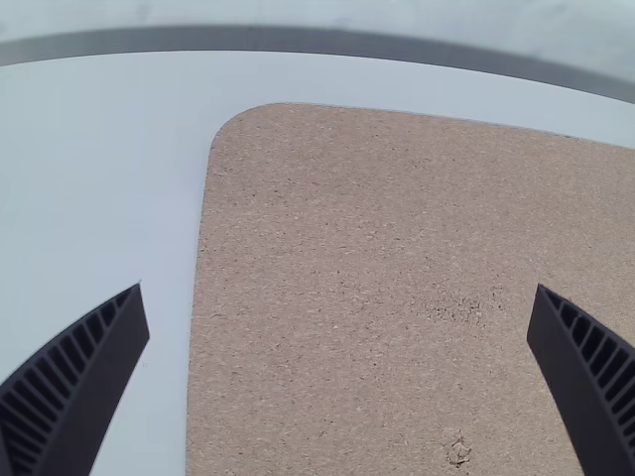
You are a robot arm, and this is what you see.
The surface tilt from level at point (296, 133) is 1°.
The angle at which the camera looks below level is 63°.
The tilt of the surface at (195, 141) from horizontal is 0°.
